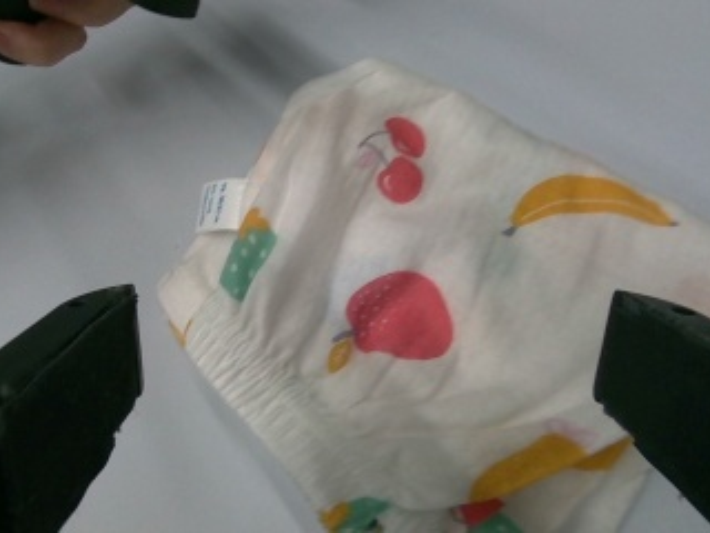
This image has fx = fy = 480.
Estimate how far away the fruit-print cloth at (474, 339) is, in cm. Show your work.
Actual size ≈ 14.6 cm
Edge pixels: (249, 178), (642, 459)
Size in the image = √((642 − 249)² + (459 − 178)²) = 483 px
Depth = focal length × actual size / size in the image = 480 × 14.6 / 483 = 14.5 cm
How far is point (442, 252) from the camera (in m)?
0.151
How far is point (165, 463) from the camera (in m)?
0.167
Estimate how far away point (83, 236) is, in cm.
22.4
